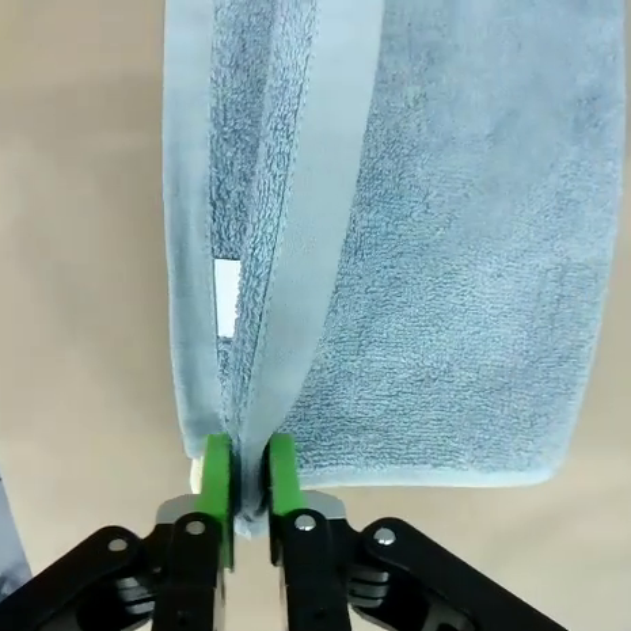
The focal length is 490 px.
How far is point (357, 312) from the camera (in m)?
0.176
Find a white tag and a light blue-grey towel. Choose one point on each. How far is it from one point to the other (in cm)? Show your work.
White tag: at (225, 274), depth ≈ 18.4 cm
Light blue-grey towel: at (403, 163), depth ≈ 15.8 cm
Difference across the image ≈ 7.2 cm
Depth difference = 18.4 − 15.8 = 2.6 cm
Total distance = √(difference across the image² + depth difference²) = √(7.2² + 2.6²) = 7.7 cm
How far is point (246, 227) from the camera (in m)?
0.176
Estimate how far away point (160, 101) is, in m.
0.168
